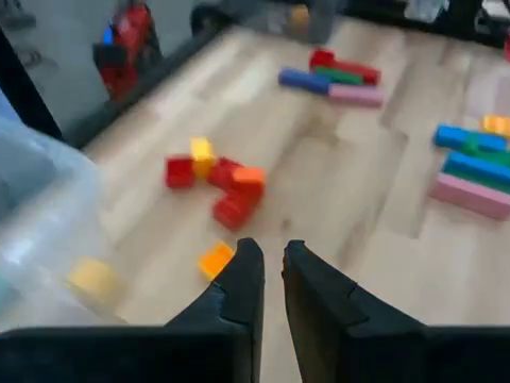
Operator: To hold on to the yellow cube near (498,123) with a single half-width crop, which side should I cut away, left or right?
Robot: left
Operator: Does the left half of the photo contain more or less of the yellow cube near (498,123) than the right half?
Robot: less
